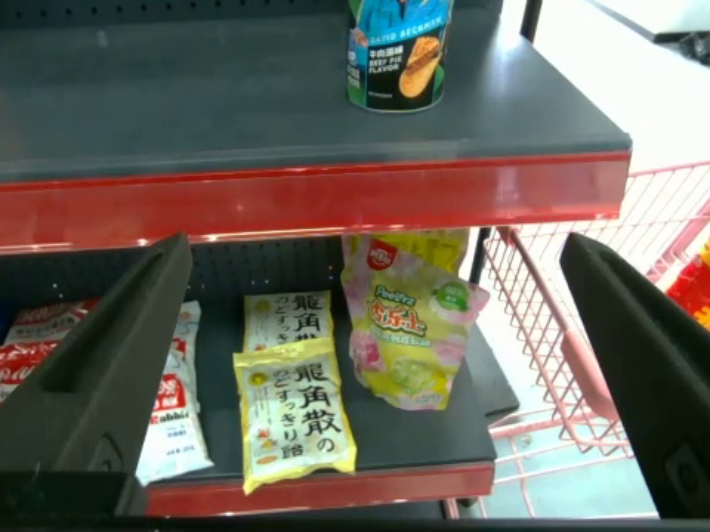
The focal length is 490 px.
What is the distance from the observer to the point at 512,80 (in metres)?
0.36

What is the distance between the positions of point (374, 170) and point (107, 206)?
0.15 m

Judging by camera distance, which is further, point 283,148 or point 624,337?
point 283,148

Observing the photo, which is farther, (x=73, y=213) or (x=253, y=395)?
(x=253, y=395)

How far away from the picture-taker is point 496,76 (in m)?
0.37

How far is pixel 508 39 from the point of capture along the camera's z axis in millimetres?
441

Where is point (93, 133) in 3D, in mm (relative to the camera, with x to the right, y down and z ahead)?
(-166, -84, 301)

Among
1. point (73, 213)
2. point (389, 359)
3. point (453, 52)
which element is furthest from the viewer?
point (389, 359)

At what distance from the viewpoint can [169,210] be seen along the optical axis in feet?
0.89

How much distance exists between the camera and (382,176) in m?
0.28

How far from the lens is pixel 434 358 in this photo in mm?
569

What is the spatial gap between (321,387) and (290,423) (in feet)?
0.21

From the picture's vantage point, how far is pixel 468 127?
299 mm

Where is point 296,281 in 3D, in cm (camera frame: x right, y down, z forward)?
(-9.1, 2.5, 75.6)

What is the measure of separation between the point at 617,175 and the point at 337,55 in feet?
0.80

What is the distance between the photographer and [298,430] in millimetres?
579

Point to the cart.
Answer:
(561,296)

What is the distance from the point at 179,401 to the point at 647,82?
297.7cm
